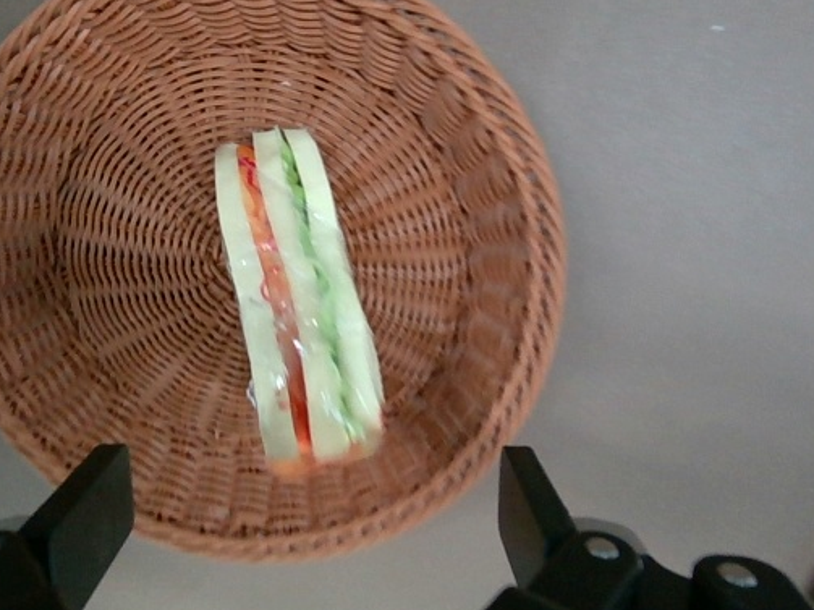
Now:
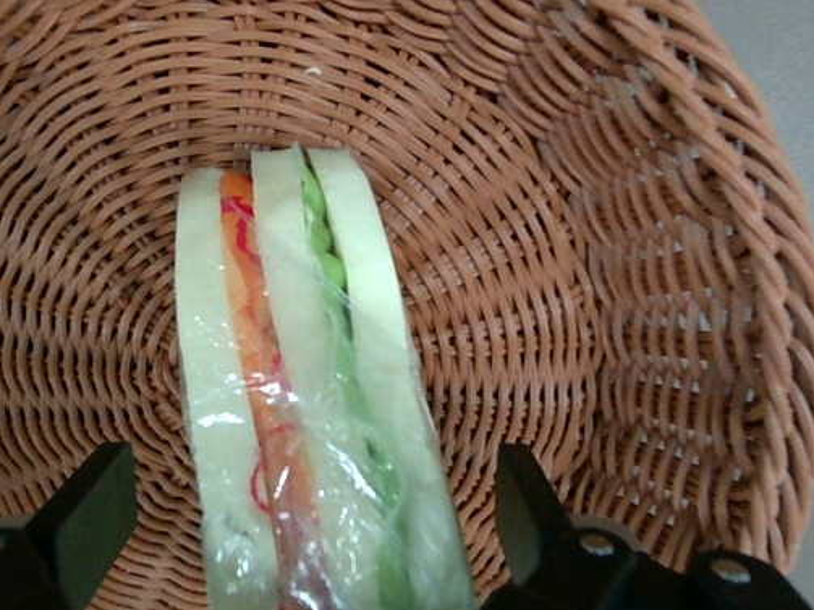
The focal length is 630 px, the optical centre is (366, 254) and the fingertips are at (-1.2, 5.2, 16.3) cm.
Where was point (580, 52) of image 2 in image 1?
[424, 69]
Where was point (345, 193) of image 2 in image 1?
[305, 153]
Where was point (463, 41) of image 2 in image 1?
[367, 63]
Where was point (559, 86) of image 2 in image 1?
[420, 87]
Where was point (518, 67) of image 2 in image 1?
[398, 76]
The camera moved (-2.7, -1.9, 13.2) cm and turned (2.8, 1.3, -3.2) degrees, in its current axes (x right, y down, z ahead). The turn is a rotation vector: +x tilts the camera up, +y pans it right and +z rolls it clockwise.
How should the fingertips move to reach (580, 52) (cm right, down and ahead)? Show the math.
In image 1: (424, 69)
Lens distortion: small
Corrected for the turn = (424, 69) rotated by (-2.8, -1.3, 3.2) degrees = (418, 105)
Shift in x = 418 - 580 = -162 px
Pixels from centre = 418 - 366 = 52 px
Depth = (focal length * move right - pixels from centre * move ahead) / shift = (630 * (-2.7) - 52 * 13.2) / (-162) = (-1701 - 686.4) / (-162) = -2387.4 / (-162) = 14.7 cm
Right of the camera = (x - centre x) * depth / focal length = (580 - 366) * 14.7 / 630 = 5.0 cm
Down from the camera = (y - centre y) * depth / focal length = (52 - 254) * 14.7 / 630 = -4.7 cm
From the fingertips = (right, down, depth) - fingertips = (5.0, -4.7, 14.7) - (-1.2, 5.2, 16.3) = (6.2, -9.9, -1.6) cm
Between the fingers? no
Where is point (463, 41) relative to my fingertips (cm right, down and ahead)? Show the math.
In image 1: (367, 63)
Lens distortion: small
Corrected for the turn = (367, 63) rotated by (-2.8, -1.3, 3.2) degrees = (362, 96)
Shift in x = 362 - 463 = -101 px
Pixels from centre = 362 - 366 = -4 px
Depth = (focal length * move right - pixels from centre * move ahead) / shift = (630 * (-2.7) - (-4) * 13.2) / (-101) = (-1701 - (-52.8)) / (-101) = -1648.2 / (-101) = 16.3 cm
Right of the camera = (x - centre x) * depth / focal length = (463 - 366) * 16.3 / 630 = 2.5 cm
Down from the camera = (y - centre y) * depth / focal length = (41 - 254) * 16.3 / 630 = -5.5 cm
From the fingertips = (right, down, depth) - fingertips = (2.5, -5.5, 16.3) - (-1.2, 5.2, 16.3) = (3.7, -10.7, 0.0) cm
Between the fingers? no
